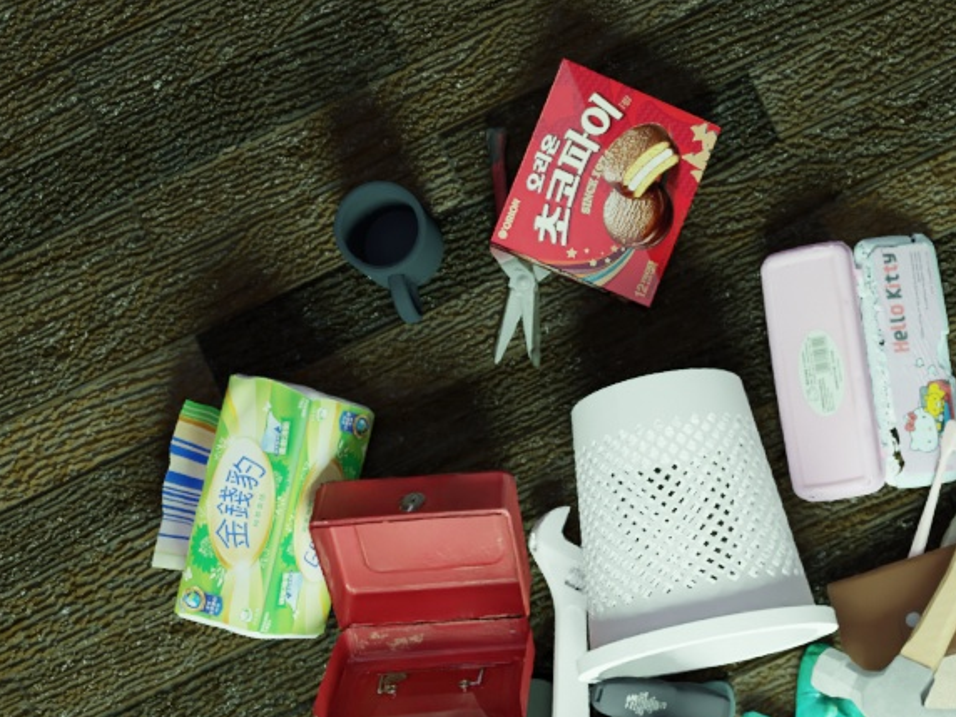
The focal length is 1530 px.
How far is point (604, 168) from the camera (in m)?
1.195
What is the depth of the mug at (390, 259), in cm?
120.8
